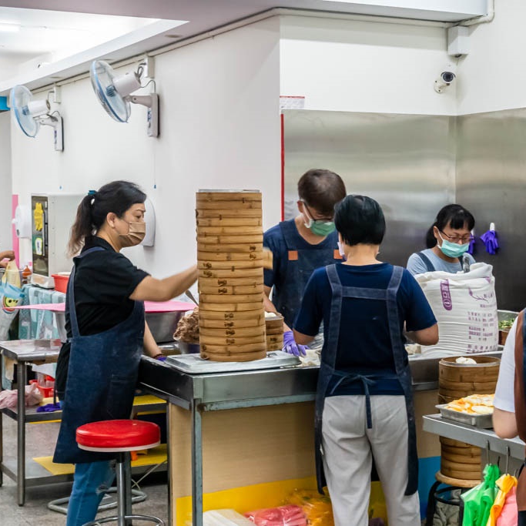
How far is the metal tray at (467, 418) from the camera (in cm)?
291.8
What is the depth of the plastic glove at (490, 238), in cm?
588.3
